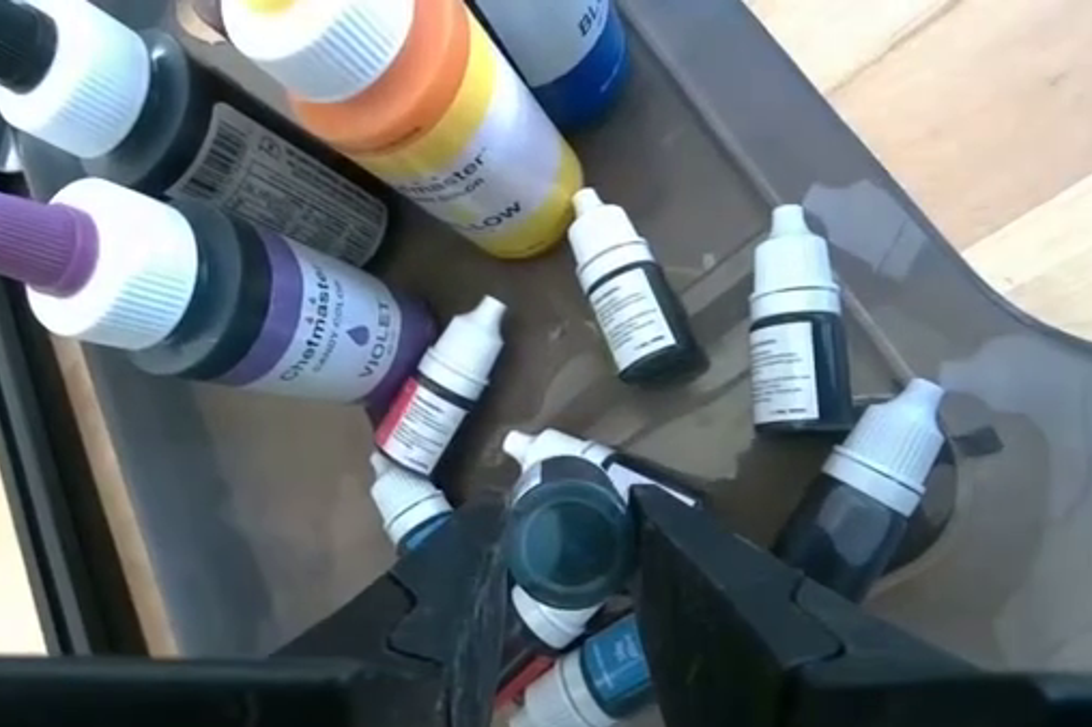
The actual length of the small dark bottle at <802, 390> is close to 49 millimetres.
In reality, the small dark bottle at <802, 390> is 17 millimetres wide.
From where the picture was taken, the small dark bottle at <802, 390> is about 140 millimetres away.
